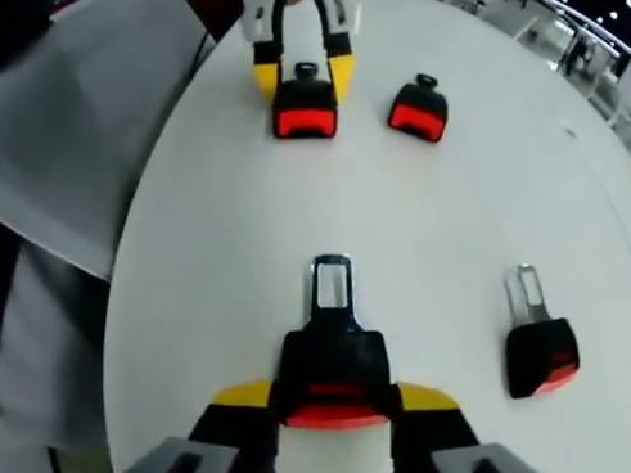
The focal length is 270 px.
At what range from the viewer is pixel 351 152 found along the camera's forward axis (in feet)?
0.67

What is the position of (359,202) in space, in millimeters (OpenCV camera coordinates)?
(29, -23, 179)

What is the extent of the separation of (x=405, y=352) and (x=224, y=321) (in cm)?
10.0

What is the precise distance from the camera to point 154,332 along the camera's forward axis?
13.2 centimetres

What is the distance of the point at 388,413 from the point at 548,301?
0.507 ft

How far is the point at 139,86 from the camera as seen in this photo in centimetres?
21.4

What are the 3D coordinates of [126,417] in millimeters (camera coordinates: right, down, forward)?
(-113, 100, 103)

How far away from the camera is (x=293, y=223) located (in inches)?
6.69

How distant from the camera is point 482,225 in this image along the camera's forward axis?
0.574 ft

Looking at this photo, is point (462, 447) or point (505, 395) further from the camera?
point (505, 395)

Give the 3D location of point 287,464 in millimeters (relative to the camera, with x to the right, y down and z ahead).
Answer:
(-16, 112, 99)

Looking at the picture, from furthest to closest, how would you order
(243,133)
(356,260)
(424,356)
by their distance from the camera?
(243,133) > (356,260) > (424,356)

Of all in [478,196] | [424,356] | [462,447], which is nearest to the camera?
[462,447]

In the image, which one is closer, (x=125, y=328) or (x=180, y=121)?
(x=125, y=328)

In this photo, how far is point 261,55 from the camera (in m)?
0.19

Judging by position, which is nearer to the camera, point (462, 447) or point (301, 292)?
point (462, 447)

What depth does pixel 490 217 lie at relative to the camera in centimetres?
17.9

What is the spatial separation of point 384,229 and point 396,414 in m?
0.11

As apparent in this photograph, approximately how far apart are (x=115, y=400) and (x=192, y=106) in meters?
0.27

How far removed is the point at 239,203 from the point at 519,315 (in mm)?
205

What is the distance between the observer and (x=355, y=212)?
0.574 feet

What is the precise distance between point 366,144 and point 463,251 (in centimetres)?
11.2

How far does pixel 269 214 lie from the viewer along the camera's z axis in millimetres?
173
